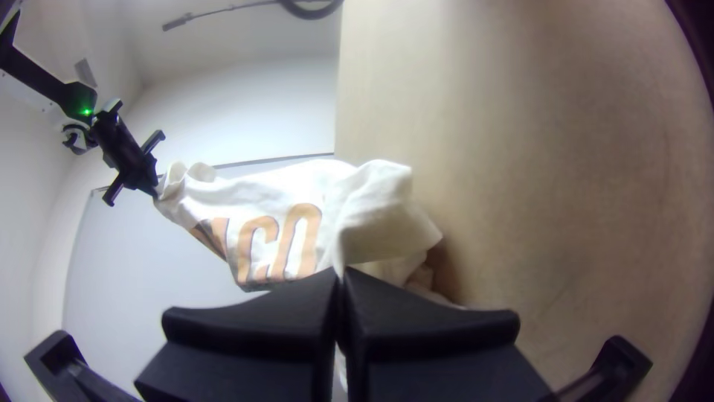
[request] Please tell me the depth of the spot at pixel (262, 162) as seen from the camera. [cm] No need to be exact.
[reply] About 100 cm from the camera.
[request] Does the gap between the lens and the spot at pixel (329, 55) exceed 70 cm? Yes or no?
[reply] Yes
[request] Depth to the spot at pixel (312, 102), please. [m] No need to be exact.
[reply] That's 1.26 m.
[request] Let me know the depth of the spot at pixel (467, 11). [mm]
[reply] It's about 87 mm away.
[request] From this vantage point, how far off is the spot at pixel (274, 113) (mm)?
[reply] It's 1194 mm away.
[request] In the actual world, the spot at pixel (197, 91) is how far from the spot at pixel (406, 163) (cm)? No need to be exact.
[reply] Roughly 164 cm in a straight line.
